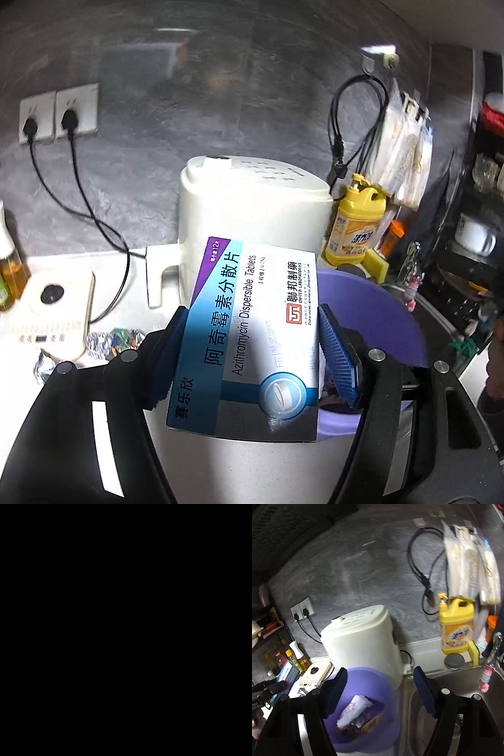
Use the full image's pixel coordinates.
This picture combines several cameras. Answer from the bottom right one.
1. how far is the purple bin located at (x=360, y=727) from pixel (x=322, y=691) in real life
Tell me briefly.
The distance separating pixel (x=322, y=691) and the purple bin located at (x=360, y=727) is roughly 241 millimeters.
2. Does the purple bin located at (x=360, y=727) appear closer to the camera than pixel (x=318, y=662) in this picture?
Yep
3. How much distance separates the camera from pixel (x=322, y=691)? Tell me briefly.
From the viewpoint of this photo, pixel (x=322, y=691) is 73 millimeters away.
